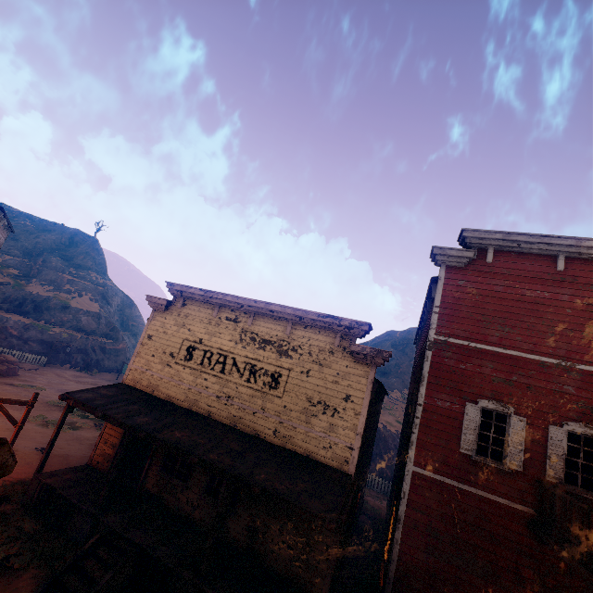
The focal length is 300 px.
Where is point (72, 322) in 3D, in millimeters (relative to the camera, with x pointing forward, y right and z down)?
(38156, -28796, 3398)

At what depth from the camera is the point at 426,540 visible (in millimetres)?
8055

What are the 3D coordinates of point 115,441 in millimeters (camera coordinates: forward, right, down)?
(11852, -7241, 5796)

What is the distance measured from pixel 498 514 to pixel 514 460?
1429 millimetres

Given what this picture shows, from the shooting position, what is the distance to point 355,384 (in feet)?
32.3

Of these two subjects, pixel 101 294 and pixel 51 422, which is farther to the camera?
pixel 101 294

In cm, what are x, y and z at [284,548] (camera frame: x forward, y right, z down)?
(888, -35, 756)

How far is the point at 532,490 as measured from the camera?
25.4ft

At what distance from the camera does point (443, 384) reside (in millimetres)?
9156

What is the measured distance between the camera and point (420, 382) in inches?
374

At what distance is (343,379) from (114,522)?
8164 millimetres

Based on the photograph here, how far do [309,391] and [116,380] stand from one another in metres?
34.7

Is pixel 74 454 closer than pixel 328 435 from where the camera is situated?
No

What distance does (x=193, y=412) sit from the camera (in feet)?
36.4

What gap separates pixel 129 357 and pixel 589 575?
4921 centimetres

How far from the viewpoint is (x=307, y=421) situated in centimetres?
991

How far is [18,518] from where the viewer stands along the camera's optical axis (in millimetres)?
9305

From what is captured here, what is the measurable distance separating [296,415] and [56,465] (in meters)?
11.5

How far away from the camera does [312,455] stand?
9.52m

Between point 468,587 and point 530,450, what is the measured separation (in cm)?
380

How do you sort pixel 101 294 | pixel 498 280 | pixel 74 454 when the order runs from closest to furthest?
1. pixel 498 280
2. pixel 74 454
3. pixel 101 294

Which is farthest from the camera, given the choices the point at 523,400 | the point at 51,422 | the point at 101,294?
the point at 101,294
